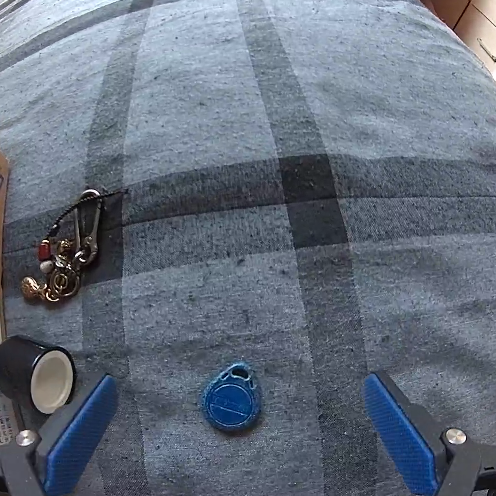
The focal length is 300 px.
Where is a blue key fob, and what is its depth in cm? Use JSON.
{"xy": [232, 401], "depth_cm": 13.0}
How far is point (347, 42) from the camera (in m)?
0.17
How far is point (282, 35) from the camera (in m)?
0.18
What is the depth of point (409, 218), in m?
0.14
